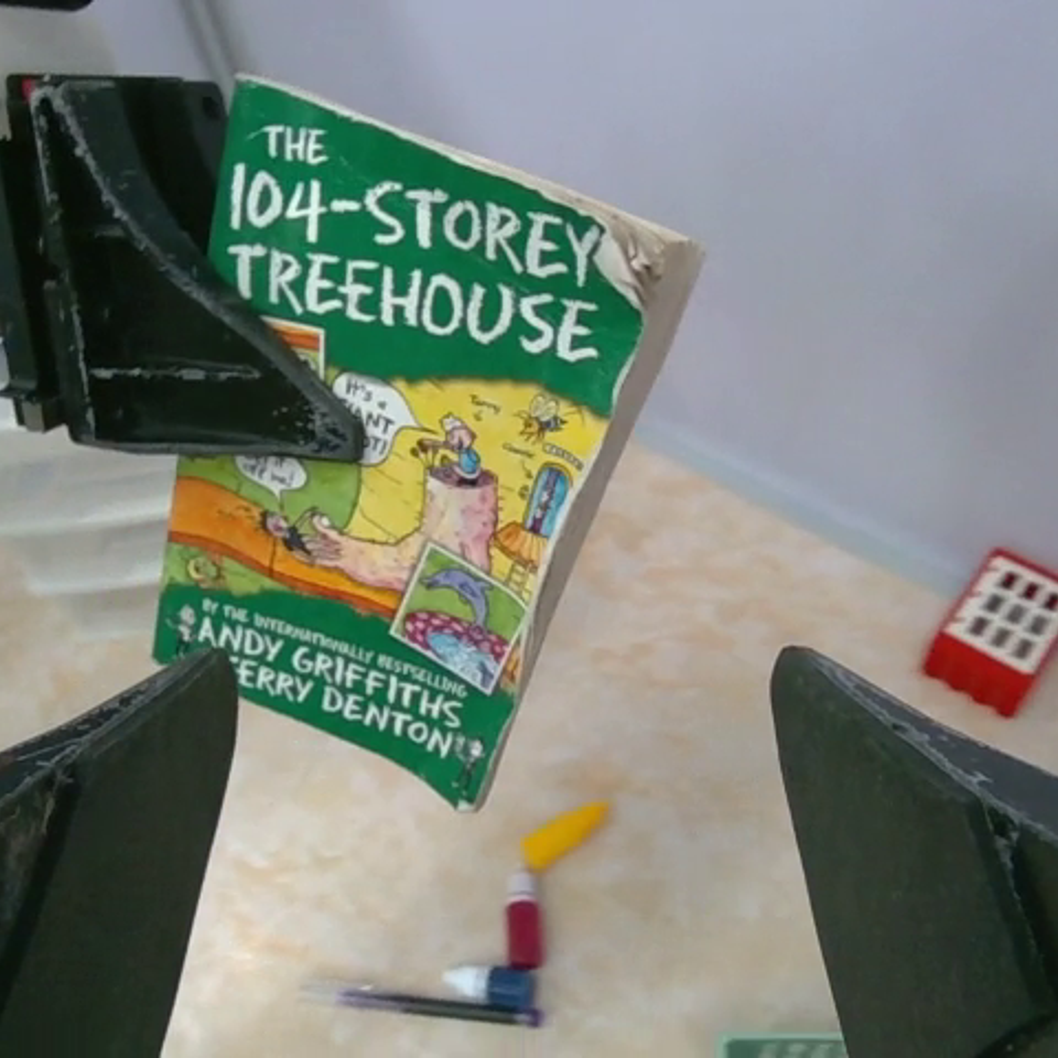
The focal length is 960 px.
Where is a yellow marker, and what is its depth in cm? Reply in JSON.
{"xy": [565, 832], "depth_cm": 57.7}
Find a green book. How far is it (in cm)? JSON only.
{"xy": [468, 292], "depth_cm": 24.7}
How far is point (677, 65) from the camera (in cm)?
56.5
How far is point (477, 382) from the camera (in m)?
0.257
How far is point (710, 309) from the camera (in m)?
0.680
